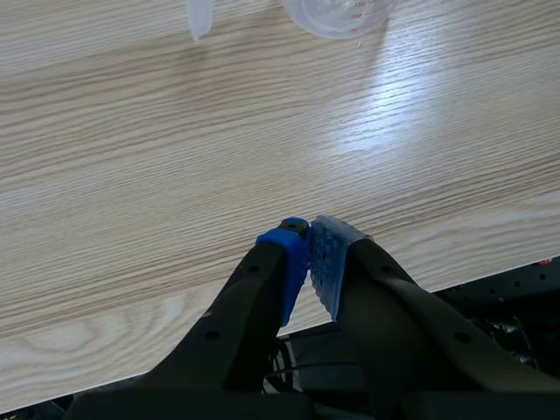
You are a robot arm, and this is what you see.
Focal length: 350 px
Is the camera closer to the spot at <313, 66> than to the spot at <115, 367>? True or false? false
How far does the camera sit from the spot at <52, 274> (cm)? Use a full sentence. Judging by eye, the spot at <52, 274> is 18.9 centimeters from the camera.
What's the extra depth of the spot at <38, 182> beyond the spot at <373, 301> (cm)? Use a full sentence. The depth of the spot at <38, 182> exceeds that of the spot at <373, 301> by 11.5 centimeters.
In this image, is the spot at <485, 199> over 10 centimeters away from the camera? True or false? true
